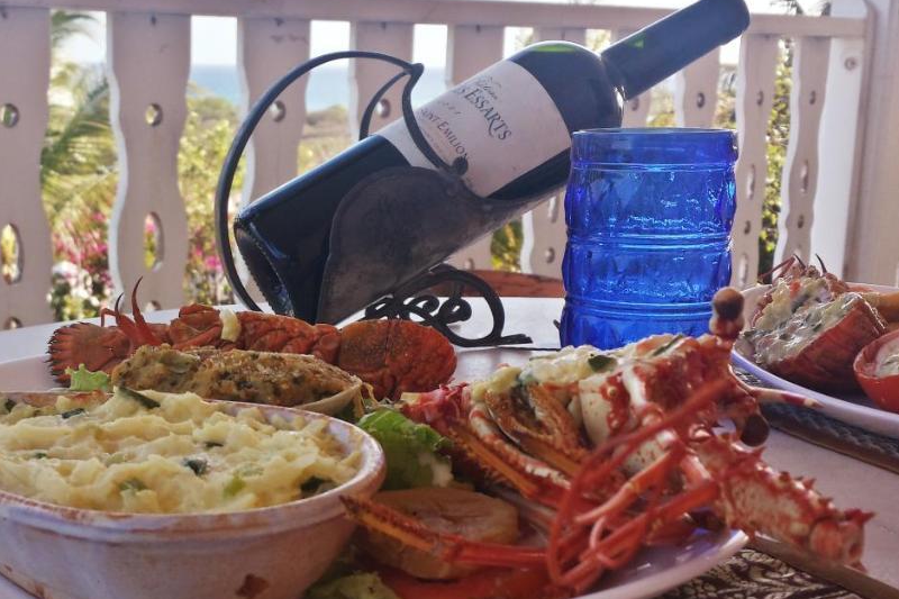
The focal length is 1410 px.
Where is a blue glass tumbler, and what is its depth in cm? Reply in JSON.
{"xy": [646, 233], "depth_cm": 67.8}
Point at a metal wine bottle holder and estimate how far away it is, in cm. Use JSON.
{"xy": [372, 234], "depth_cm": 73.2}
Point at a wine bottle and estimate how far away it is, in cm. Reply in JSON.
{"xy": [480, 135], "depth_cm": 72.1}
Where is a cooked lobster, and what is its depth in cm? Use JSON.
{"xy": [610, 470], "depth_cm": 41.2}
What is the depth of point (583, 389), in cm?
46.1
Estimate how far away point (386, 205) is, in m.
0.724
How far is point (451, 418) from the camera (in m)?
0.487
